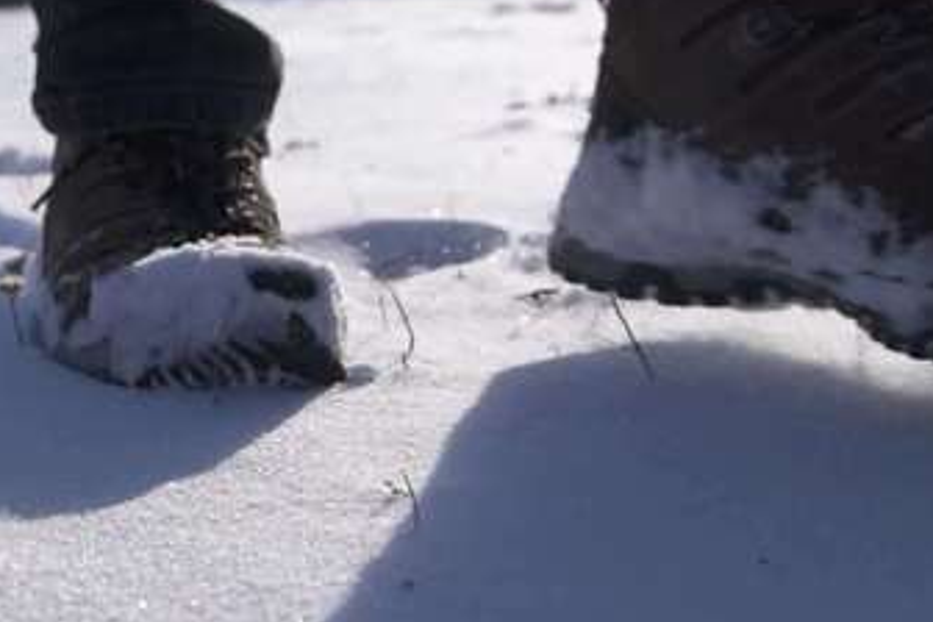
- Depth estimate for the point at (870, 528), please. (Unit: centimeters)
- 71.1 cm
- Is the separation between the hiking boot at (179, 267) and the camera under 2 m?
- yes
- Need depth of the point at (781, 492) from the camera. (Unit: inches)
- 29.0 in
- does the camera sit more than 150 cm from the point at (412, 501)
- no
